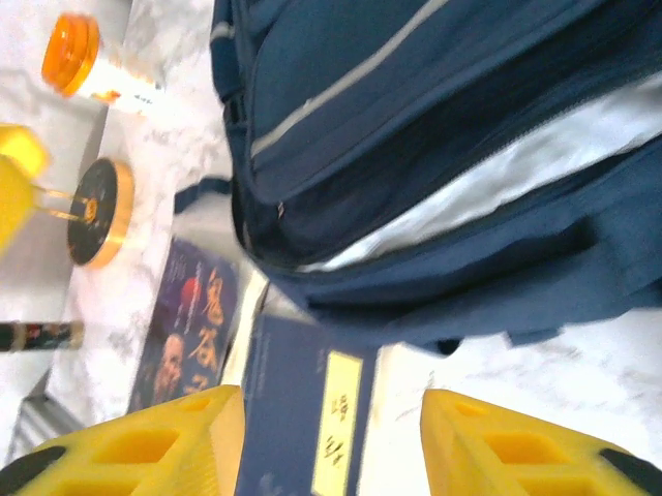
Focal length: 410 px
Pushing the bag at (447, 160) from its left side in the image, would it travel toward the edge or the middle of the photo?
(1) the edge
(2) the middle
(1) the edge

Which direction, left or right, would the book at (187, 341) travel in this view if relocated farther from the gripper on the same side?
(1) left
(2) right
(1) left

